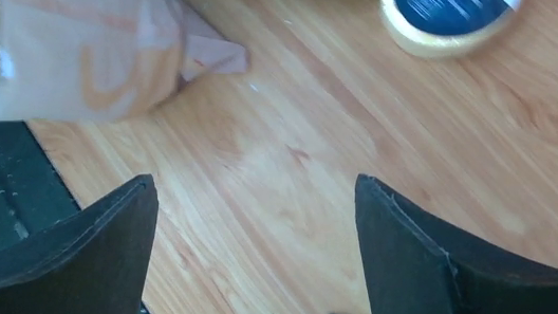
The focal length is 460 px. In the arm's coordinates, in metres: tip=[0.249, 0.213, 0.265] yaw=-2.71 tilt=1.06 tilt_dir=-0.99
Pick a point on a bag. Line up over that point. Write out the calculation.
Bag: pixel (55, 23)
Spot straight below the gripper: (324, 201)
Gap right in the picture ~ -0.132 m
Gap up in the picture ~ 0.099 m
Picture right, in the arm's axes = (cos(yaw), sin(yaw)) = (cos(-2.71), sin(-2.71)) = (-0.908, -0.418)
Picture up, in the arm's axes = (-sin(yaw), cos(yaw)) = (0.418, -0.908)
Move = gap right * picture right + gap up * picture up = -0.132 * (-0.908, -0.418) + 0.099 * (0.418, -0.908) = (0.161, -0.035) m
Target = tip + move = (0.249, 0.213) + (0.161, -0.035) = (0.410, 0.178) m
Length of the move = sqrt(0.161**2 + (-0.035)**2) = 0.165 m
Lined up to begin with (within 0.02 m)? 0.165 >= 0.02, so no
